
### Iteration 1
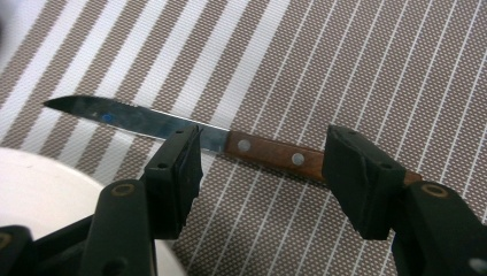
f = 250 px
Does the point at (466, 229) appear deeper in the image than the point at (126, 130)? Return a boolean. false
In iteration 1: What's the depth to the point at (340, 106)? 13.8cm
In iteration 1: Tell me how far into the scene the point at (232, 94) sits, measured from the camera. 14.0cm

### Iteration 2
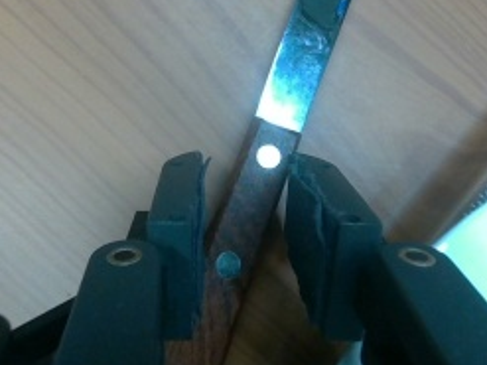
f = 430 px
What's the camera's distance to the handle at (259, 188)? 9.2cm
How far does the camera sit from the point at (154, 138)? 11.1cm
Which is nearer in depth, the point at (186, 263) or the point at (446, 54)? the point at (186, 263)
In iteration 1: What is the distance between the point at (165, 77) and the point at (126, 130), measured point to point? 3.6cm
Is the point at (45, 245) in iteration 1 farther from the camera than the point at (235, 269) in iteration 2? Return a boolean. false
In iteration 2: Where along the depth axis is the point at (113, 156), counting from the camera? 10.9cm
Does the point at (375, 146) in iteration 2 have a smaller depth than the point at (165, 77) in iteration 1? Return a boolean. true
